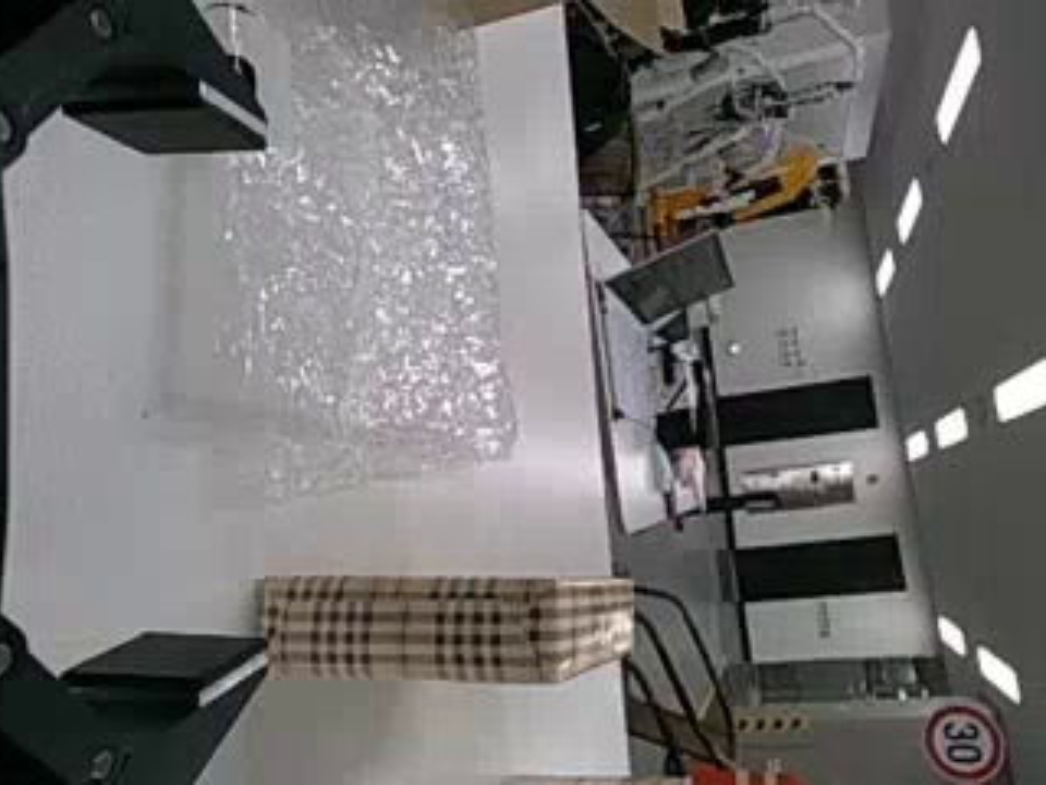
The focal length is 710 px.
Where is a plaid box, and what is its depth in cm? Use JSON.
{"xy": [423, 629], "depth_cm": 21.0}
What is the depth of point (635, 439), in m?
1.392
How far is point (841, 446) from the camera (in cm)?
1003.2
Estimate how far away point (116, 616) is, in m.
0.184
